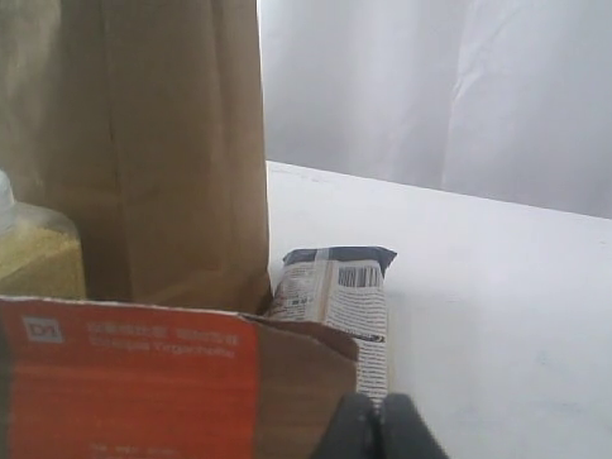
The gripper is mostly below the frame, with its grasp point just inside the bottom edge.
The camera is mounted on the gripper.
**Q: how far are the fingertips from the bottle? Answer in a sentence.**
I estimate 9.0 inches.

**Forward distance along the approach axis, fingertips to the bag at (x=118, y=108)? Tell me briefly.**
About 8.6 inches, forward only.

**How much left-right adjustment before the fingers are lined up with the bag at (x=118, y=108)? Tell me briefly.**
For the bag at (x=118, y=108): 4.8 inches left.

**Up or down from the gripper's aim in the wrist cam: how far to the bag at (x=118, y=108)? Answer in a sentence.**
Move 1.7 inches up.

